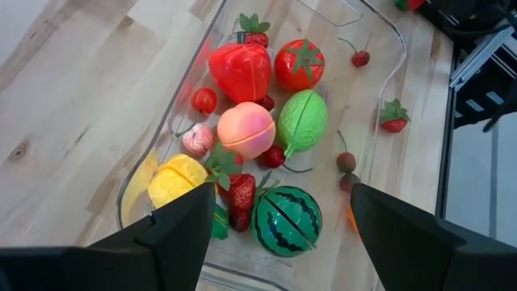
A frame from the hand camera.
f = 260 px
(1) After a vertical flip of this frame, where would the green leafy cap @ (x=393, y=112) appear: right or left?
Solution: right
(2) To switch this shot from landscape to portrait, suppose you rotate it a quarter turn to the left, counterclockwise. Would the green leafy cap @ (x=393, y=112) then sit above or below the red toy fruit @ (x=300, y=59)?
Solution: above
